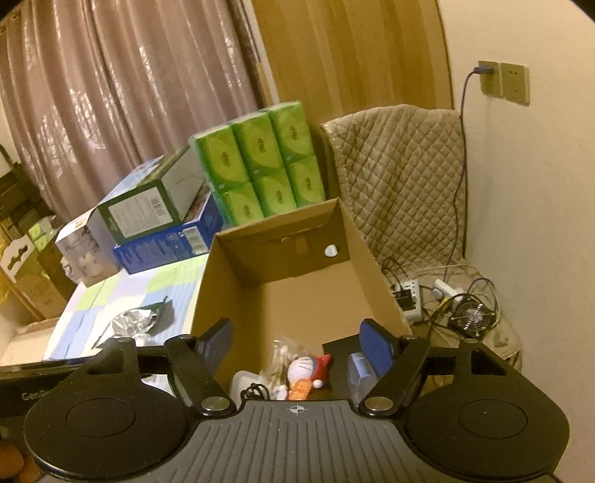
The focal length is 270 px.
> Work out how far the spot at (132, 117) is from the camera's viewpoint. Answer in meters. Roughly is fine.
Its depth is about 1.23 meters.
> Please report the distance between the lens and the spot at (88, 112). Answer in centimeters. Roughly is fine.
Around 115 centimeters.
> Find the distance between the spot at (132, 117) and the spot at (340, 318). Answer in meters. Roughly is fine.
The distance is about 1.56 meters.
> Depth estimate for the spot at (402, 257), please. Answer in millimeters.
I'd say 834 millimeters.
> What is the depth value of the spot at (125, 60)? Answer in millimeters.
Close to 1038 millimeters.
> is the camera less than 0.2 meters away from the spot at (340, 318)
No
